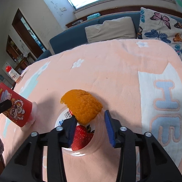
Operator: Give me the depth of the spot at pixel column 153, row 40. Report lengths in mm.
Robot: 188
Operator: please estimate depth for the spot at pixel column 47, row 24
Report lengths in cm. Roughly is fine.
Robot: 111
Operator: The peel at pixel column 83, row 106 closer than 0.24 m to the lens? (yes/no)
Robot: Yes
